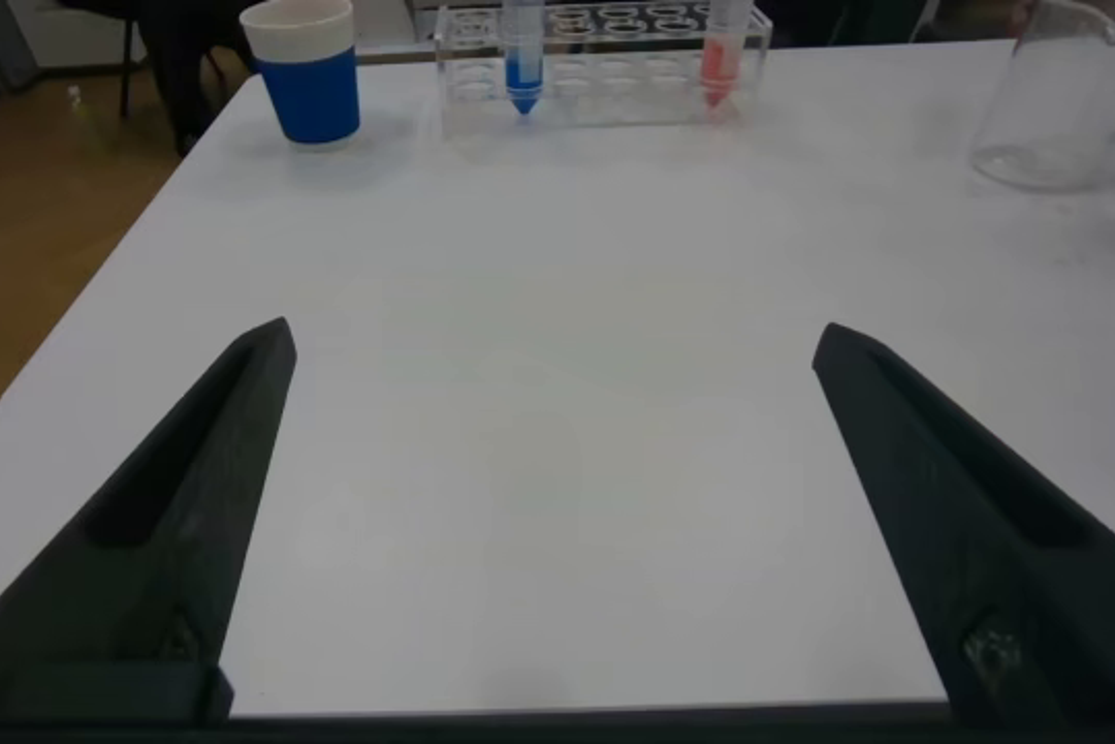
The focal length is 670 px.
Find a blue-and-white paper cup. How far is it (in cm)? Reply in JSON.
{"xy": [296, 29], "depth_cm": 43.3}
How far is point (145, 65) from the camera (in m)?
2.817
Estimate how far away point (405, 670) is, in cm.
21.7
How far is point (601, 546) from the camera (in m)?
0.247
